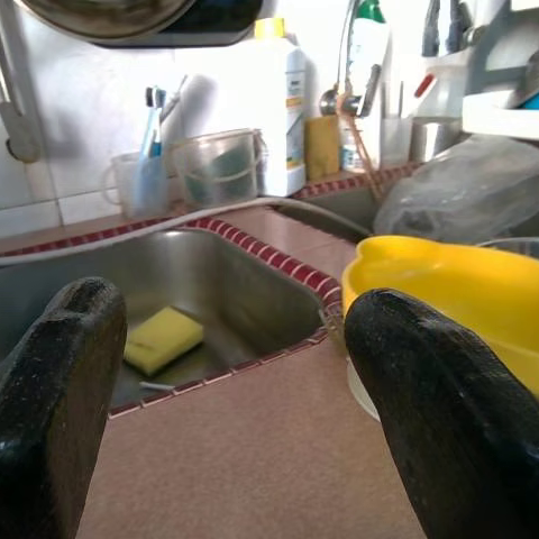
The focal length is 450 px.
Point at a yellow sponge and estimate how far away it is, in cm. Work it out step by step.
Location: (165, 336)
Edge pixels: (128, 361), (191, 319)
Size in the image = √((191 - 128)² + (361 - 319)²) = 76 px
Actual size ≈ 9.4 cm
Depth = focal length · actual size / size in the image = 450 · 9.4 / 76 = 55.7 cm
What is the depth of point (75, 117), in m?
0.565
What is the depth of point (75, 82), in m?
0.552
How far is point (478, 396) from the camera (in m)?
0.063
